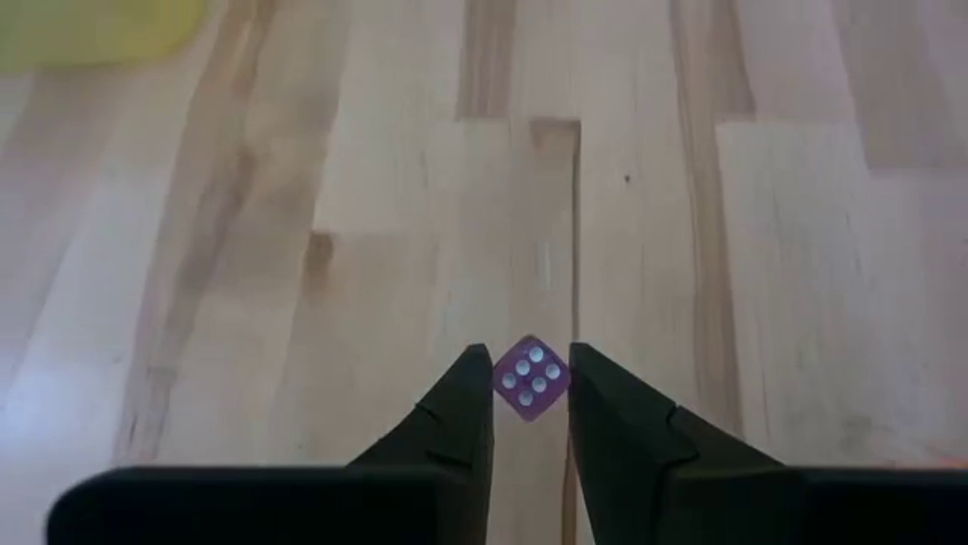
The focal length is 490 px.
Give your best guess for how wide the small purple die is.
Answer: Approximately 1.4 cm.
Depth of the small purple die from the viewer?
Answer: Close to 10.2 cm.
